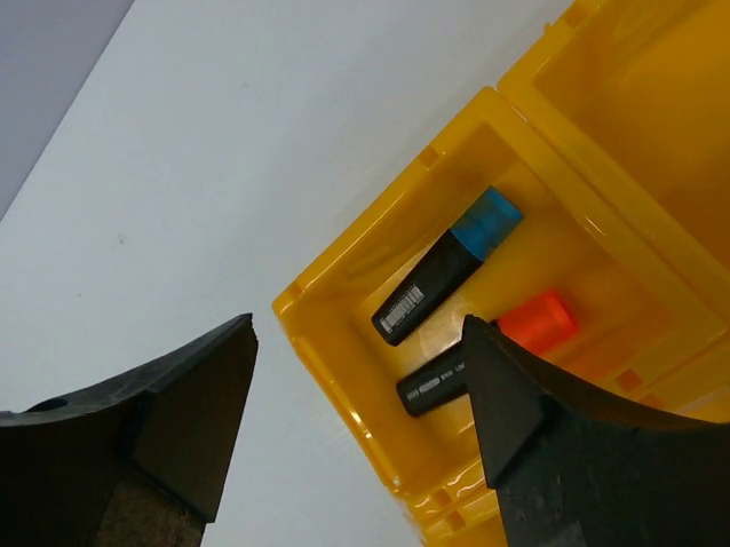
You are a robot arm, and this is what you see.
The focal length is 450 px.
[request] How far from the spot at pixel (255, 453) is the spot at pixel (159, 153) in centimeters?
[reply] 25.1cm
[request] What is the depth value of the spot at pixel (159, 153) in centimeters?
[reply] 37.0cm
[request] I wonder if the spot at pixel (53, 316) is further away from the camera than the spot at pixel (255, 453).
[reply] yes
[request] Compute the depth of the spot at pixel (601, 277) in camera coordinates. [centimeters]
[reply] 21.9cm
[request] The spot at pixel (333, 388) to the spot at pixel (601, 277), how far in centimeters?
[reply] 15.0cm
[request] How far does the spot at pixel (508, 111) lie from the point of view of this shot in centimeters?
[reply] 16.5cm
